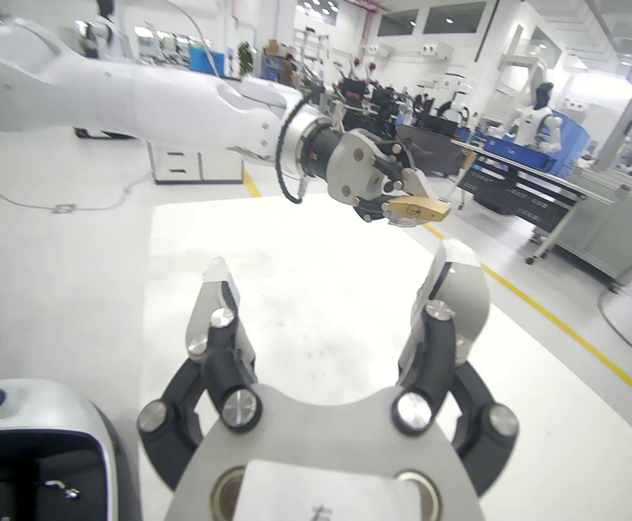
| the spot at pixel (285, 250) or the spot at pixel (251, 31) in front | The spot at pixel (285, 250). |
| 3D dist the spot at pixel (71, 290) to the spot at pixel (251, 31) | 6.13 m. |
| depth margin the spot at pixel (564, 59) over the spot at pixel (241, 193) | 1.99 m. |
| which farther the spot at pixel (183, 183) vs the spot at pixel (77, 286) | The spot at pixel (183, 183). |
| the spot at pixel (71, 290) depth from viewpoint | 1.08 m. |
